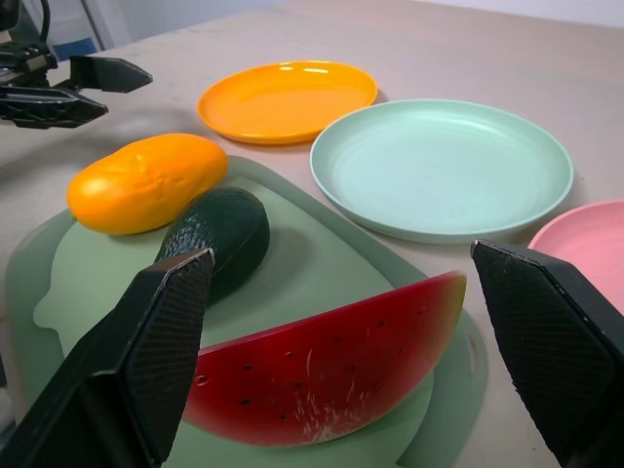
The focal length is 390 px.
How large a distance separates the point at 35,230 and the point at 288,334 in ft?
0.912

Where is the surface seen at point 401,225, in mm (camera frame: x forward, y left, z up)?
(243, -59, 5)

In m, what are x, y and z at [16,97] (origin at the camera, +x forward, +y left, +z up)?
(0.268, 0.205, 0.096)

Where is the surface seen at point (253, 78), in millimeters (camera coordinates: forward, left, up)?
(490, 68, 198)

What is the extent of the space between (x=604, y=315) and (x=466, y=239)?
7.08 inches

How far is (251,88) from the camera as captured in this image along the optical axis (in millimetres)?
476

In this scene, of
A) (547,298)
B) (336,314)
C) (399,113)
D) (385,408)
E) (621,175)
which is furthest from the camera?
(399,113)

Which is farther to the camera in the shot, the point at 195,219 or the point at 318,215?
the point at 318,215

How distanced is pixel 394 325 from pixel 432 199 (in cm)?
16.3

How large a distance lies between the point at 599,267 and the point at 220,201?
0.684 feet

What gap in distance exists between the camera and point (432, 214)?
0.261 meters

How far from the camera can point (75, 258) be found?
0.263m

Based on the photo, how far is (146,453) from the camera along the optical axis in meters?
0.063

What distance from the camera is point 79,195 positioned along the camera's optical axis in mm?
244

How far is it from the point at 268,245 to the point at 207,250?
150 millimetres

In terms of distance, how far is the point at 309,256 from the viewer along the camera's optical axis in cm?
24.6

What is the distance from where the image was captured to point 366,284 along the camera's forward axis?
0.223m

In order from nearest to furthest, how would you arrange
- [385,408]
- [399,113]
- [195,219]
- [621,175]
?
[385,408]
[195,219]
[621,175]
[399,113]

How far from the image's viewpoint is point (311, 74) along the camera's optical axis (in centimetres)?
48.3

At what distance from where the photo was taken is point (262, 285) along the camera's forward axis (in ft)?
0.765

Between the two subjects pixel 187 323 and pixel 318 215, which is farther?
pixel 318 215

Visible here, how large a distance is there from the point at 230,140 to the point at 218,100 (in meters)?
0.100

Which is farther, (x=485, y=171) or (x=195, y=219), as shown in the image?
(x=485, y=171)
